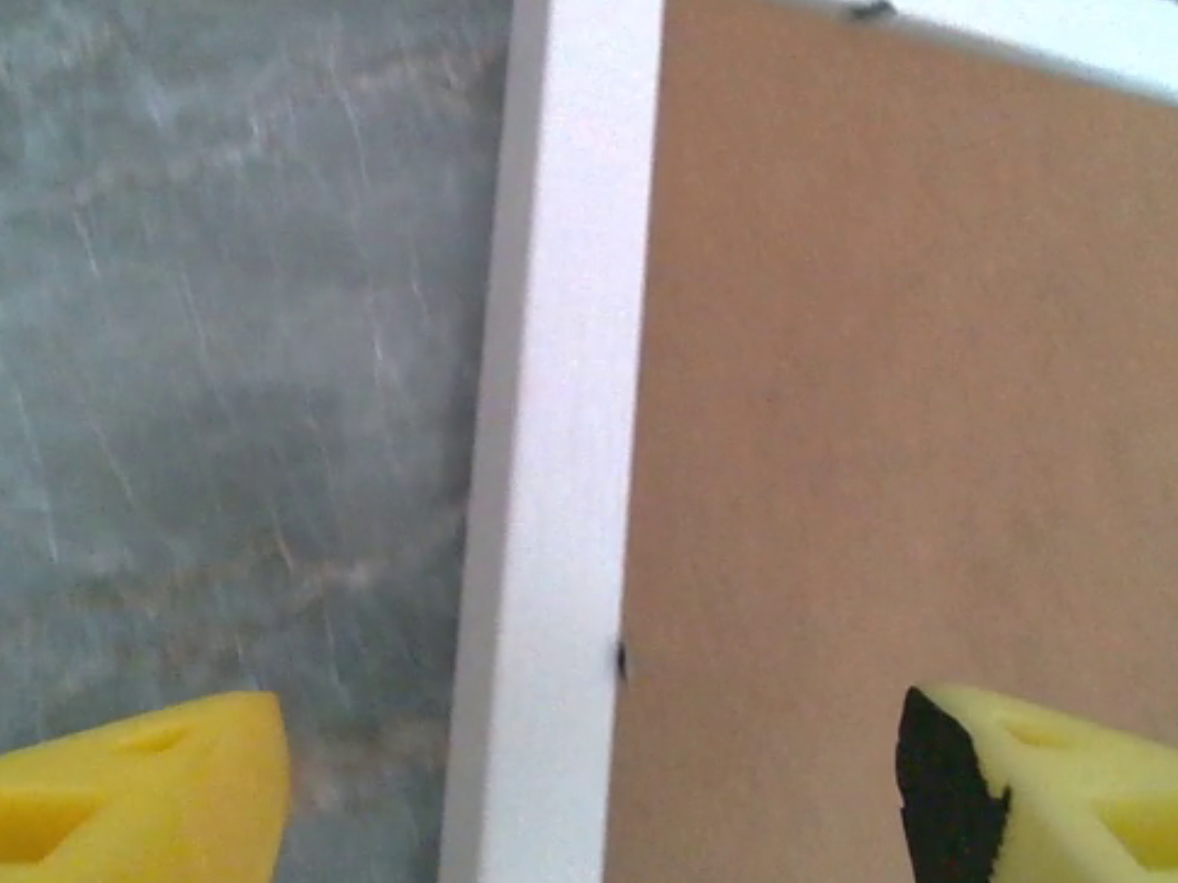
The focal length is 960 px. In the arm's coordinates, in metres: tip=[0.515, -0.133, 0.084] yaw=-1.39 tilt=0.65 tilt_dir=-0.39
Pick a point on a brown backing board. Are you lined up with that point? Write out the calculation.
Brown backing board: at (1006, 366)
Spot straight below the gripper: (457, 642)
Gap right in the picture ≈ 0.101 m
Gap up in the picture ≈ 0.043 m
Picture right, in the arm's axes = (cos(yaw), sin(yaw)) = (cos(-1.39), sin(-1.39)) = (0.180, -0.984)
Picture up, in the arm's axes = (-sin(yaw), cos(yaw)) = (0.984, 0.180)
Move = gap right × picture right + gap up × picture up = 0.101 × (0.180, -0.984) + 0.043 × (0.984, 0.180) = (0.060, -0.092) m
New position = tip + move = (0.515, -0.133) + (0.060, -0.092) = (0.575, -0.225) m
Length of the move = √(0.060² + (-0.092)²) = 0.110 m
Lined up (within 0.02 m)? 0.110 ≥ 0.02, so no
